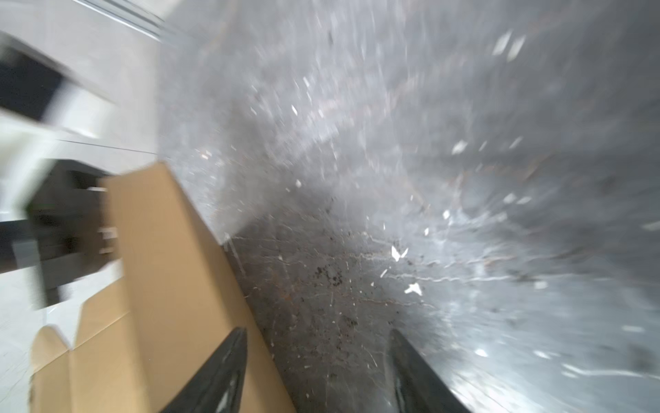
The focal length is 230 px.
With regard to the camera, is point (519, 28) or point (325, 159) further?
point (325, 159)

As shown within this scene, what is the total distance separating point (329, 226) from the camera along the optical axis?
0.20m

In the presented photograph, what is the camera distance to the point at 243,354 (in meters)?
0.09

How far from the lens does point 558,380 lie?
114 millimetres

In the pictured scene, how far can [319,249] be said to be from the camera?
213mm

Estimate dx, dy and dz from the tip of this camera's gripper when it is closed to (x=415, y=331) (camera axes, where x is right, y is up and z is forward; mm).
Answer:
(69, -29, 63)

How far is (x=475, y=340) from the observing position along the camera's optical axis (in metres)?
0.14

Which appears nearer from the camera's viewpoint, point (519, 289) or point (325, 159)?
point (519, 289)

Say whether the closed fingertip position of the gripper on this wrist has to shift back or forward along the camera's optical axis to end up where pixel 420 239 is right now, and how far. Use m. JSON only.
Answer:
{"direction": "forward", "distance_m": 0.061}

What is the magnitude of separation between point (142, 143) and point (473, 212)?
28.04 inches

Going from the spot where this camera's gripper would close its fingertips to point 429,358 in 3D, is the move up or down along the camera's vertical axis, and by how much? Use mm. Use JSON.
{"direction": "down", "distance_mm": 43}

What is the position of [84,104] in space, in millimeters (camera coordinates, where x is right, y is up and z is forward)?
(-141, 59, 141)

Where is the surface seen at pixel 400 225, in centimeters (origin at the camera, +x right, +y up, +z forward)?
(6.0, -1.2, 16.4)

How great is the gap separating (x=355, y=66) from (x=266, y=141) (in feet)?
0.40

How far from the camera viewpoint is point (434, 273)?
0.15 m

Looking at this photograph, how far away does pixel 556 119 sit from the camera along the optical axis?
0.11 metres

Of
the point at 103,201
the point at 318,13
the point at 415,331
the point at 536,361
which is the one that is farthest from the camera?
the point at 318,13

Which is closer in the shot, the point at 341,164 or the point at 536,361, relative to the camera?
the point at 536,361

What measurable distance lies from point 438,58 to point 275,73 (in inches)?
6.54

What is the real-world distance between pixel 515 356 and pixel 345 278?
11.1 cm

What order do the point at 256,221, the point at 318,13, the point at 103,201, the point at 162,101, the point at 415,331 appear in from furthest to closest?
1. the point at 162,101
2. the point at 256,221
3. the point at 318,13
4. the point at 103,201
5. the point at 415,331

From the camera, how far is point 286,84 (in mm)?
240

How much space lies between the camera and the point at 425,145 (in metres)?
0.15

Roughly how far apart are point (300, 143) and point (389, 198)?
10.5 centimetres

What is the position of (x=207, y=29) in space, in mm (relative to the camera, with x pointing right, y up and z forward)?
(-165, 255, 353)

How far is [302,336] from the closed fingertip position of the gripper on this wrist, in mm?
152

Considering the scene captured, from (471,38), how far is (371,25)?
0.07m
